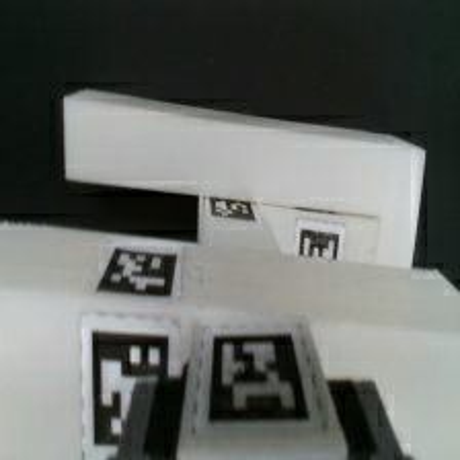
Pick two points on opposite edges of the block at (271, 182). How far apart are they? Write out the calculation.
True size ≈ 16.9 cm
Edges: (67, 151), (418, 205)
Size in pixels = √((418 - 67)² + (205 - 151)²) = 355 px
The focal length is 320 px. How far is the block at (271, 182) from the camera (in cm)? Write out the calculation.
Distance from the camera = focal length × true size / size in pixels = 320 × 16.9 / 355 = 15.2 cm
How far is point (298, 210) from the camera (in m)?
0.161
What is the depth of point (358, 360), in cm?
9.3
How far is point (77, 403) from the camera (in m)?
0.088
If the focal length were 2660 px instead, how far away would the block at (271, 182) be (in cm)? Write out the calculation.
Distance from the camera = focal length × true size / size in pixels = 2660 × 16.9 / 355 = 126.6 cm
